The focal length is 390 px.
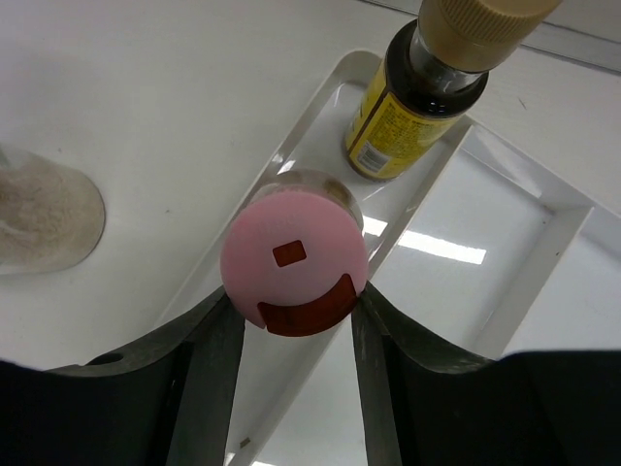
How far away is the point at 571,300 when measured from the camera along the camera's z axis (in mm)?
236

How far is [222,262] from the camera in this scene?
117mm

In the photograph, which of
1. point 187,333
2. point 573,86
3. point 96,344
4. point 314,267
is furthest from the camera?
point 573,86

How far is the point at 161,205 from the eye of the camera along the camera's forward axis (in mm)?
232

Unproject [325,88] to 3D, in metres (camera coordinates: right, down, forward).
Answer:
(0.008, -0.089, 0.232)

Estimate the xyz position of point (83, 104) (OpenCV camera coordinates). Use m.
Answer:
(-0.141, -0.081, 0.234)

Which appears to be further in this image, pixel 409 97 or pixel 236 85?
pixel 236 85

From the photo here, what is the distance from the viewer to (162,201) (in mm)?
233

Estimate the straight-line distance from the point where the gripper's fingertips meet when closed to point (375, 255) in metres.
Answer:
0.10

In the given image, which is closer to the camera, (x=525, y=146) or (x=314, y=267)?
(x=314, y=267)

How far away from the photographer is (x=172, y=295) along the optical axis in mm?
230

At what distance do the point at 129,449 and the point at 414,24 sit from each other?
0.14 metres

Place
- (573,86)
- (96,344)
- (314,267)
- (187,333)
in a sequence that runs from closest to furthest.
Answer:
(187,333)
(314,267)
(96,344)
(573,86)

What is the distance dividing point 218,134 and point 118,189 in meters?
0.07

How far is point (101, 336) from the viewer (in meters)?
0.23

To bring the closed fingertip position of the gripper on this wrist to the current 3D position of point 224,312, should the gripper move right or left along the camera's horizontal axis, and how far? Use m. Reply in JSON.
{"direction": "left", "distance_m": 0.021}

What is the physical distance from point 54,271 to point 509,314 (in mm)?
270

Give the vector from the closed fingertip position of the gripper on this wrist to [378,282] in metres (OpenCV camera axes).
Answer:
(0.045, 0.009, 0.084)

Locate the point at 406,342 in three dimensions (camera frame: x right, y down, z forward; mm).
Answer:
(20, 23, 83)

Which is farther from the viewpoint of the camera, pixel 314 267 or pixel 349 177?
pixel 349 177

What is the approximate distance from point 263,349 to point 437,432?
18.3 cm

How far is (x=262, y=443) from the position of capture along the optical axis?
0.22 m

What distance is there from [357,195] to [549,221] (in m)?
0.12

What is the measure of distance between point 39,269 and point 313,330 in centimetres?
17.3

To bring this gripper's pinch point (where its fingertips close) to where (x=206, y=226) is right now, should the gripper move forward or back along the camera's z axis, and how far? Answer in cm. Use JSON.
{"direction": "forward", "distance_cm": 8.4}

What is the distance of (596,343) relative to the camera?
23.5cm

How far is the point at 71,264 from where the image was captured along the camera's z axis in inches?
8.79
